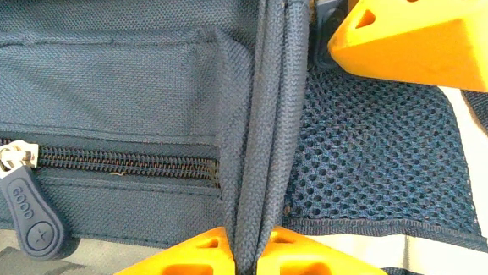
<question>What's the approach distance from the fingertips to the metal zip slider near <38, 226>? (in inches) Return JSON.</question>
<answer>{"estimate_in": 0.2}</answer>
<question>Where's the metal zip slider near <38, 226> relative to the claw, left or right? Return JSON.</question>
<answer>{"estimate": "left"}</answer>
